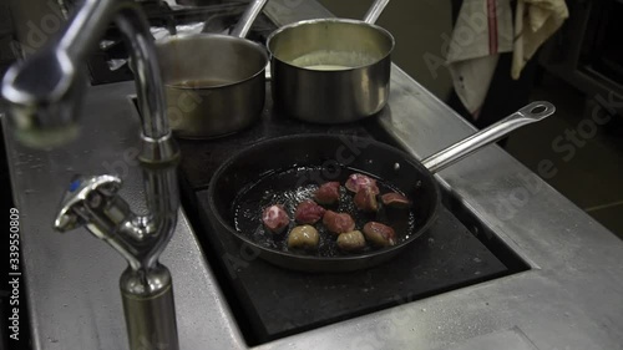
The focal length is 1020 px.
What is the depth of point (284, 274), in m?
1.205
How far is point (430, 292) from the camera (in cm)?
118.7
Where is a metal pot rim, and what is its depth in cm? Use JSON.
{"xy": [330, 20], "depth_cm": 161.6}
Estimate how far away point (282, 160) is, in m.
1.404
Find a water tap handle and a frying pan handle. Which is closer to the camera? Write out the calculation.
Water tap handle: at (91, 203), depth: about 92.3 cm
Frying pan handle: at (489, 135), depth: about 134.4 cm
Comparison: 92.3 < 134.4
Answer: water tap handle
